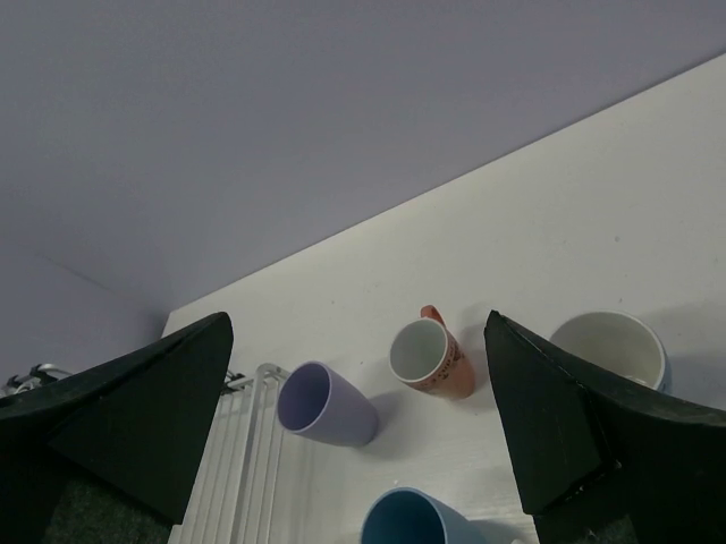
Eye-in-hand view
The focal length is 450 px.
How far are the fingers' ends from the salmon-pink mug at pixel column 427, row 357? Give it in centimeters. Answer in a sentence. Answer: Measured from the fingertips, the salmon-pink mug at pixel column 427, row 357 is 34.8 cm away.
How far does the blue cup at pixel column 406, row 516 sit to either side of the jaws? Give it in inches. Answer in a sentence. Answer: To line the gripper up with the blue cup at pixel column 406, row 516, it needs to move 1.4 in to the right.
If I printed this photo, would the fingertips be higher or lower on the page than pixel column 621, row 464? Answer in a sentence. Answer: The fingertips are higher in the photo.
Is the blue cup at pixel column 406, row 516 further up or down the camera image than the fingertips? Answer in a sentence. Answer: The blue cup at pixel column 406, row 516 is further down in the camera image.
